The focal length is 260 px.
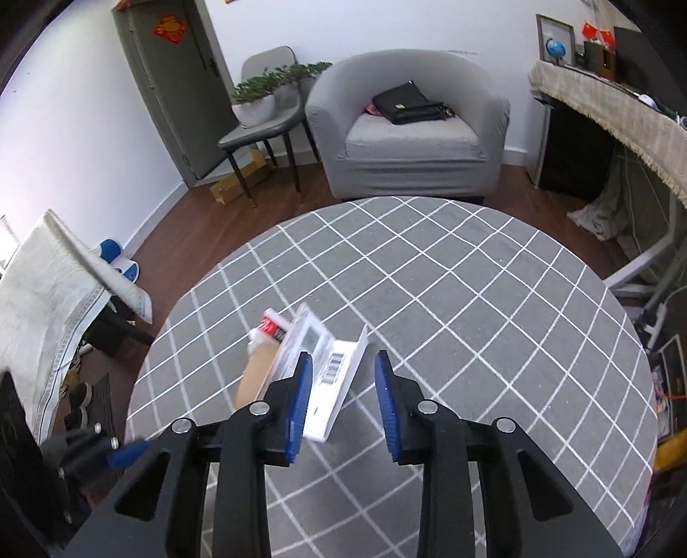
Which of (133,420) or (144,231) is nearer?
(133,420)

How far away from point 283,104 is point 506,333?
57.66 inches

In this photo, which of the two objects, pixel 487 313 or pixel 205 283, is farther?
pixel 205 283

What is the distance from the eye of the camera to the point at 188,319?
233mm

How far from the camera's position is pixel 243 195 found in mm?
1517

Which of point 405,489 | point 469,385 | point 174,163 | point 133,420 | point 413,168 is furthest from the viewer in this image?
point 174,163

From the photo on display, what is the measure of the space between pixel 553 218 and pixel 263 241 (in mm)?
1261

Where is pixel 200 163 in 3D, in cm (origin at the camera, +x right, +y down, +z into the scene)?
(-129.6, -114.6, 194.8)

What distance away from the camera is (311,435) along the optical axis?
145 mm

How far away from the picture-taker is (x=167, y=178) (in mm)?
1713

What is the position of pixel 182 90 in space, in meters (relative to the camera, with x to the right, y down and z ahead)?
(-1.396, -1.735, 1.476)

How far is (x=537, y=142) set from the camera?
0.90 meters

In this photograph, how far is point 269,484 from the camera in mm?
132

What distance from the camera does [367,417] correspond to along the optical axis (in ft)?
0.50

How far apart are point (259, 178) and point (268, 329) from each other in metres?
1.64

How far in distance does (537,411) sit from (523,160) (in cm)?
162.3

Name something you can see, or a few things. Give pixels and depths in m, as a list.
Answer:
- black bag [408, 102]: 0.871 m
- grey armchair [408, 142]: 0.785 m
- white barcode card [338, 378]: 0.170 m
- potted plant [257, 99]: 0.942 m
- brown roll [255, 373]: 0.145 m

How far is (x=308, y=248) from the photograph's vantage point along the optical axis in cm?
25.8
